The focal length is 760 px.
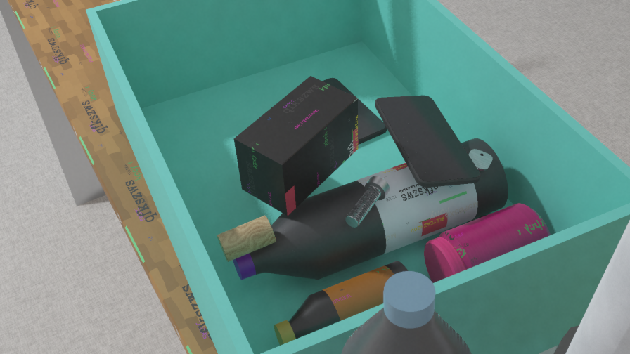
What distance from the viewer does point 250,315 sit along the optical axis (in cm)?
82.0

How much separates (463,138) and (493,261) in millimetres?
364

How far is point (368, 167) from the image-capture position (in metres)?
0.979

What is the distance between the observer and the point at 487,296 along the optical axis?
0.654 meters

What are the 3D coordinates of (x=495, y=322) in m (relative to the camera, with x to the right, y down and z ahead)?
(0.163, 0.132, 0.689)

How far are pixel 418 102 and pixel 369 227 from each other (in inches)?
7.19

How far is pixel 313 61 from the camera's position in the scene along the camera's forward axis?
1.160 metres

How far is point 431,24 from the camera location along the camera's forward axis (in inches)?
37.81

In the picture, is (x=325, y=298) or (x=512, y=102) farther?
(x=512, y=102)

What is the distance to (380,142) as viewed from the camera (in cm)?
101.3

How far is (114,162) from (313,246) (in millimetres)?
364

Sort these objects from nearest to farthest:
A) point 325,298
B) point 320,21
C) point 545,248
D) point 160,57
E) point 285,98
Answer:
point 545,248 < point 325,298 < point 285,98 < point 160,57 < point 320,21

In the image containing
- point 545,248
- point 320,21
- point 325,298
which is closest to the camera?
point 545,248

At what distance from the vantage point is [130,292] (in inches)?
72.59

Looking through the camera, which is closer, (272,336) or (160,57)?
(272,336)

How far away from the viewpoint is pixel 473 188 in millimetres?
841

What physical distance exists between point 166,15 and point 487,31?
1756 millimetres

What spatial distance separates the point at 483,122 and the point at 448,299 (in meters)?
0.345

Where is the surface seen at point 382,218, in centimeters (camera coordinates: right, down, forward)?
(7.2, 4.4, 81.2)

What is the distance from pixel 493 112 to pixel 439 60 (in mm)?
120

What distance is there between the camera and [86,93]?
3.745ft

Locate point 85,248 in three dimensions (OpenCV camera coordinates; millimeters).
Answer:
(-589, 185, 1957)
